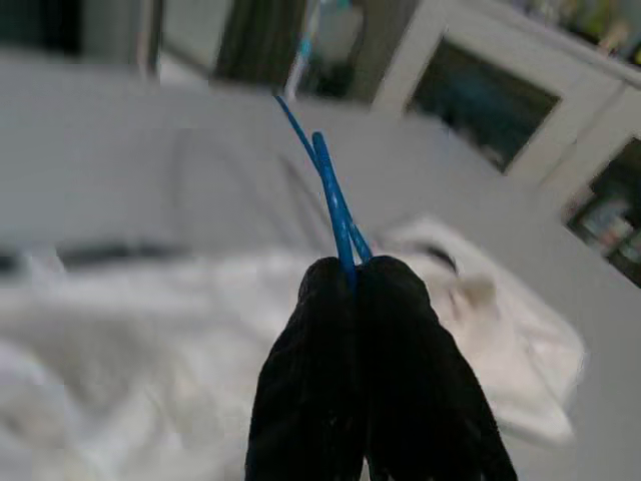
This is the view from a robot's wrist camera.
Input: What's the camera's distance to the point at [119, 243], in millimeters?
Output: 235 mm
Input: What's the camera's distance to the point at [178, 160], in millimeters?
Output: 324 mm
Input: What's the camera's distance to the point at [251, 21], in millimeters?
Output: 1071 mm
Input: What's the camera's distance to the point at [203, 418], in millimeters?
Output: 178 mm
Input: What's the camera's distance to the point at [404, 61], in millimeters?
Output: 793 mm
